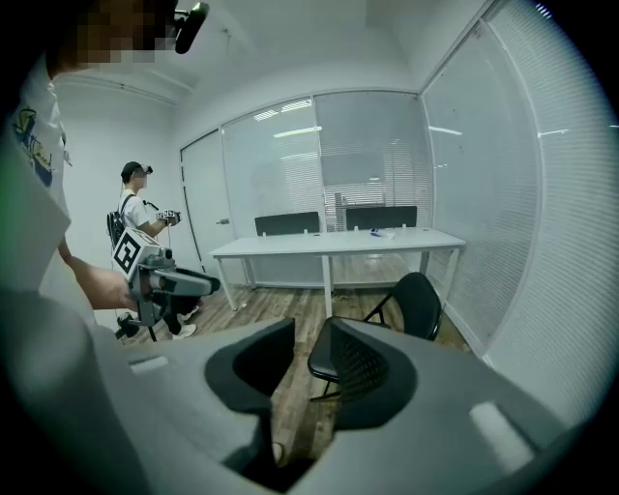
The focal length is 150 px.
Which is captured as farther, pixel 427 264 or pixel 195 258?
pixel 195 258

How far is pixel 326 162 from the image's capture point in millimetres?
1444

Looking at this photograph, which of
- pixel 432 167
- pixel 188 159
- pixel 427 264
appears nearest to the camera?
pixel 432 167

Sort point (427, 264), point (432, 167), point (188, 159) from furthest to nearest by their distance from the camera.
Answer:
point (188, 159) → point (427, 264) → point (432, 167)

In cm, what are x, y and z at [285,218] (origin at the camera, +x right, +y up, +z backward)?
(-28.5, 33.8, -166.0)

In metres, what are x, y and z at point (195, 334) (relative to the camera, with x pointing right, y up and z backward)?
(-1.205, -0.928, -1.159)

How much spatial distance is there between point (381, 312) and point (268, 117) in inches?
88.74

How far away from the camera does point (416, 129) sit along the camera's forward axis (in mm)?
1132

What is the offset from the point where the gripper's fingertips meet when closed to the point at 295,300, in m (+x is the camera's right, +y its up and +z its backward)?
(-0.174, -0.596, -1.606)

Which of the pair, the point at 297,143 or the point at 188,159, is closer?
the point at 297,143

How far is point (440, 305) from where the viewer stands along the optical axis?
344 millimetres

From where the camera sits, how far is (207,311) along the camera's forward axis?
5.033 feet

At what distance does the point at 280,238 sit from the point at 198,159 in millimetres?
1839

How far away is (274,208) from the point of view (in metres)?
1.69

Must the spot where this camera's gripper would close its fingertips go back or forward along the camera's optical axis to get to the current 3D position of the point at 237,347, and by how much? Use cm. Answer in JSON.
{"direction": "back", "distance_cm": 5.2}

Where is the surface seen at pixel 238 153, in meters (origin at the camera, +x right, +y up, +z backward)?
(-0.919, 1.203, -1.565)

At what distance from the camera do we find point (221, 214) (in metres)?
1.86

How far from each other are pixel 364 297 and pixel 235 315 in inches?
59.41

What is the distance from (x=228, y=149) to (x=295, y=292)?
2.11 m

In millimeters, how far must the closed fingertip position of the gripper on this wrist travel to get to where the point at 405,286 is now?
668

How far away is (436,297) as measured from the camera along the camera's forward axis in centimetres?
37.9

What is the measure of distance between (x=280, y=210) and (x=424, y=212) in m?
1.68

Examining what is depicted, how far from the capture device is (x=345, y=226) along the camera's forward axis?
62.58 inches

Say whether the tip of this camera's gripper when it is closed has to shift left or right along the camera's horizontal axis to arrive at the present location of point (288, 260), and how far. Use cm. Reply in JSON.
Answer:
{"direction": "left", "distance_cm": 27.2}

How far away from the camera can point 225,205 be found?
180.3cm

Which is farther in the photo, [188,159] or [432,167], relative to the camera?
[188,159]

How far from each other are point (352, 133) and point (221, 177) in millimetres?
1746
